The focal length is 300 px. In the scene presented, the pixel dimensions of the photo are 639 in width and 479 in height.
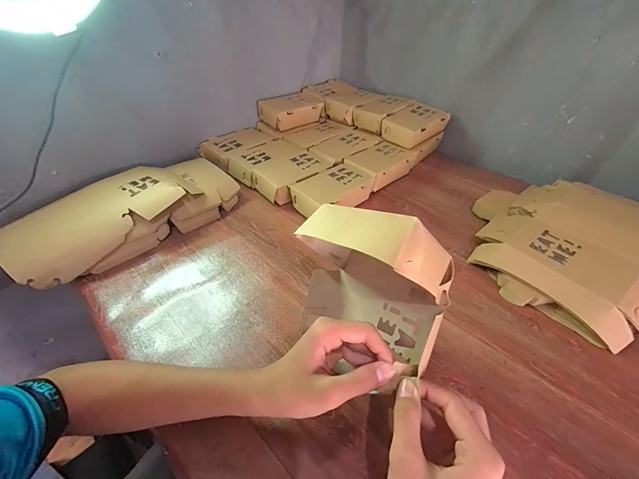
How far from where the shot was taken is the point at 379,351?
0.844ft

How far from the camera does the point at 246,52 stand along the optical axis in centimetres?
81.0

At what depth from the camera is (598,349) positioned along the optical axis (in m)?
0.366

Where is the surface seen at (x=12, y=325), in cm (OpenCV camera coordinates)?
(-62.1, 17.4, 60.0)

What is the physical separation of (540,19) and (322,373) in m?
0.756

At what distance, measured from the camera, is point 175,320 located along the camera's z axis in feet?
1.332

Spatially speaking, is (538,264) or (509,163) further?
(509,163)

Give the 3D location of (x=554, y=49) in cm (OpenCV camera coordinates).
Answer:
(45.4, -36.8, 57.3)

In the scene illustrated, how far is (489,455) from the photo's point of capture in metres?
0.202

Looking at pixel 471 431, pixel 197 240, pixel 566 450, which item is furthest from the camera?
pixel 197 240

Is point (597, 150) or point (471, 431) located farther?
point (597, 150)

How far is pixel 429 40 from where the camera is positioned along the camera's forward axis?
0.732 metres

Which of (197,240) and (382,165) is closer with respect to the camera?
(197,240)

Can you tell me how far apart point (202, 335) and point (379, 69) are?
85.7cm

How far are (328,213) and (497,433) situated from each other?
0.280 metres

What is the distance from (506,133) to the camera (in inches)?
27.32

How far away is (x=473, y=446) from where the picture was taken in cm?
20.8

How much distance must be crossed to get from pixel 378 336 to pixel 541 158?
0.654m

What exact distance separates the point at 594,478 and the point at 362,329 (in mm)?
254

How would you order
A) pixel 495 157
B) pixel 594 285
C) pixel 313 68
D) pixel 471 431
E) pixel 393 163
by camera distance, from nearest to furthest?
1. pixel 471 431
2. pixel 594 285
3. pixel 393 163
4. pixel 495 157
5. pixel 313 68

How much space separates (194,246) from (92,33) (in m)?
0.366

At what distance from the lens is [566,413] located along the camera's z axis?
31.0cm

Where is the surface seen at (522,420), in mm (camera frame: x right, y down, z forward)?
(209, 186, 306)
